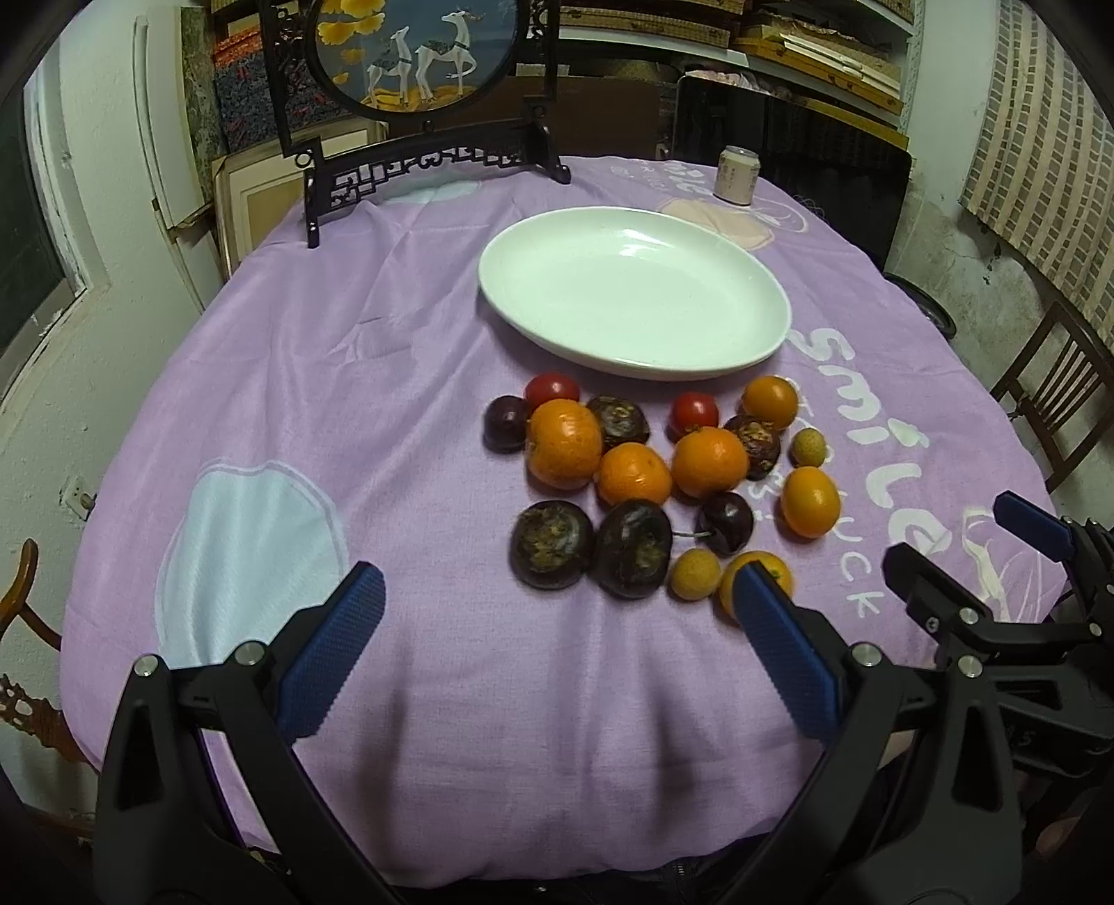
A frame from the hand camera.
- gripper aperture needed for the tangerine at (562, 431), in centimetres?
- 3.7 centimetres
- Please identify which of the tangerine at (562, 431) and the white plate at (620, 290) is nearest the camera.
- the tangerine
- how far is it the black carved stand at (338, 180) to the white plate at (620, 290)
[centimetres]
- 44.5 centimetres
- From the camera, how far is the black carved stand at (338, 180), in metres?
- 0.458 metres
